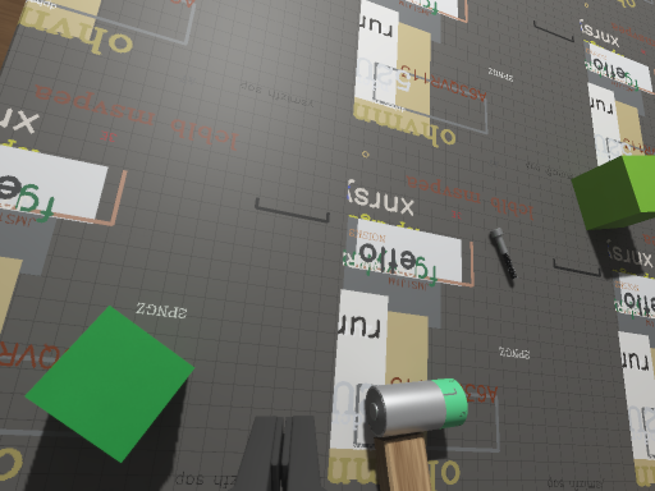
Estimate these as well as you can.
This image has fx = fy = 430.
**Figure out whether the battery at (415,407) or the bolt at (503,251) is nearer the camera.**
battery

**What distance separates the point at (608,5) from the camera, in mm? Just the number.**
434

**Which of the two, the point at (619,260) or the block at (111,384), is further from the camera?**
point at (619,260)

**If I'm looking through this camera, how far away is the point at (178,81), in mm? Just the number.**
258

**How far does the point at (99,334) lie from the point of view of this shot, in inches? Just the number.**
6.6

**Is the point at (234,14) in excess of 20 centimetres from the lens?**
Yes.

